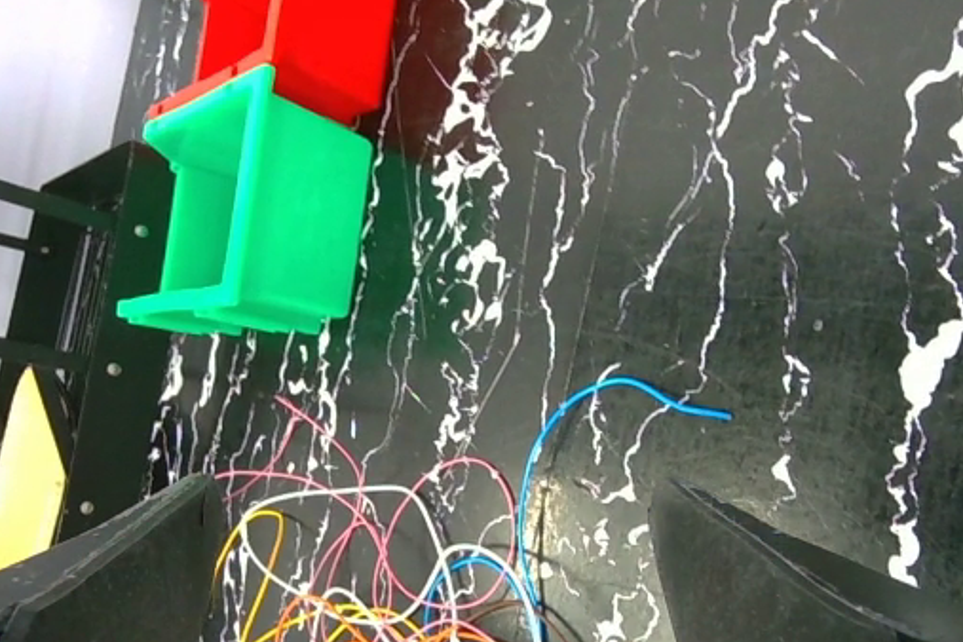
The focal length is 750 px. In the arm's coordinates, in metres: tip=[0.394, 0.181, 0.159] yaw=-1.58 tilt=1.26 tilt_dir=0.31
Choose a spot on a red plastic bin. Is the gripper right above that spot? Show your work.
Red plastic bin: at (302, 0)
Where the gripper would land: (737, 528)
Gap right in the image ≈ -0.160 m
Gap up in the image ≈ 0.269 m
Image right, in the arm's axes = (cos(yaw), sin(yaw)) = (cos(-1.58), sin(-1.58)) = (-0.009, -1.000)
Image up, in the arm's axes = (-sin(yaw), cos(yaw)) = (1.000, -0.009)
Move = gap right × image right + gap up × image up = -0.160 × (-0.009, -1.000) + 0.269 × (1.000, -0.009) = (0.270, 0.158) m
New position = tip + move = (0.394, 0.181) + (0.270, 0.158) = (0.664, 0.339) m
Length of the move = √(0.270² + 0.158²) = 0.313 m
Lined up (within 0.02 m)? 0.313 ≥ 0.02, so no
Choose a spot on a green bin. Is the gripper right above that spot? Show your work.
Green bin: at (272, 177)
Where the gripper would land: (737, 528)
Gap right in the image ≈ -0.183 m
Gap up in the image ≈ 0.178 m
Image right, in the arm's axes = (cos(yaw), sin(yaw)) = (cos(-1.58), sin(-1.58)) = (-0.009, -1.000)
Image up, in the arm's axes = (-sin(yaw), cos(yaw)) = (1.000, -0.009)
Move = gap right × image right + gap up × image up = -0.183 × (-0.009, -1.000) + 0.178 × (1.000, -0.009) = (0.180, 0.181) m
New position = tip + move = (0.394, 0.181) + (0.180, 0.181) = (0.574, 0.362) m
Length of the move = √(0.180² + 0.181²) = 0.255 m
Lined up (within 0.02 m)? 0.255 ≥ 0.02, so no
